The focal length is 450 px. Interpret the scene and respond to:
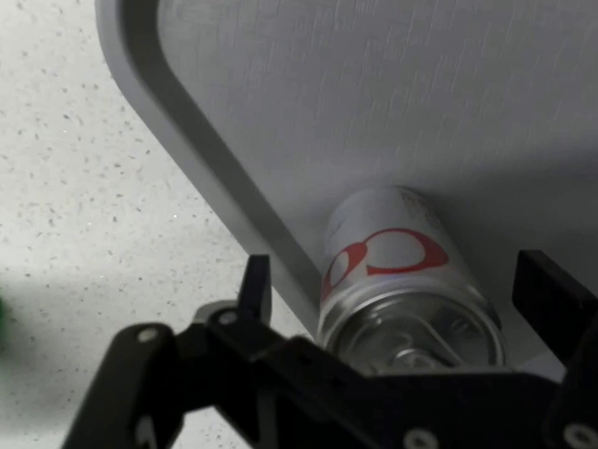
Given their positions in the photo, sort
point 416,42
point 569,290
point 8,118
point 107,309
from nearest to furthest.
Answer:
1. point 569,290
2. point 416,42
3. point 8,118
4. point 107,309

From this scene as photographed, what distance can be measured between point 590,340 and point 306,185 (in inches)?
5.85

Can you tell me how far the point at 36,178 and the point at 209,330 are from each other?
174 millimetres

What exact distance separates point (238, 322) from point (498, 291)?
6.84 inches

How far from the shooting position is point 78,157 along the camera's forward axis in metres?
0.229

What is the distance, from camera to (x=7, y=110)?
0.223m

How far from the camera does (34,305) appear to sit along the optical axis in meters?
0.262

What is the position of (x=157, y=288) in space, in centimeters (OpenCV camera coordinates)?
(-7.8, 3.5, 25.3)

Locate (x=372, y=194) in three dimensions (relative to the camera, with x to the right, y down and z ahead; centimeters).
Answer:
(3.5, -1.4, 21.3)

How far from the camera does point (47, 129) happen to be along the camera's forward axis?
0.225m

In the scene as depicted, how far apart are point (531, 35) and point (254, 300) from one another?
0.165 meters

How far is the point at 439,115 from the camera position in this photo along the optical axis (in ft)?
0.679

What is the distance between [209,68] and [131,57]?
0.033m

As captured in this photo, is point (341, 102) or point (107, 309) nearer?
point (341, 102)

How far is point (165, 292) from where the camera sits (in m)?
0.253

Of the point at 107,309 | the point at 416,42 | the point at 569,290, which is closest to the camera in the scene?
the point at 569,290

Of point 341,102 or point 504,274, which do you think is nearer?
point 341,102

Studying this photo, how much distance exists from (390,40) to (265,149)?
75mm

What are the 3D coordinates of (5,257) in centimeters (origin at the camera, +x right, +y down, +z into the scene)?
(-16.0, 1.8, 25.2)

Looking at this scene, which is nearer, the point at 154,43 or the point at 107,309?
the point at 154,43

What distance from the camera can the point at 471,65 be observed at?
0.651ft

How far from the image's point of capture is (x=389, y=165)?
0.217m

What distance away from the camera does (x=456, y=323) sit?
137 millimetres
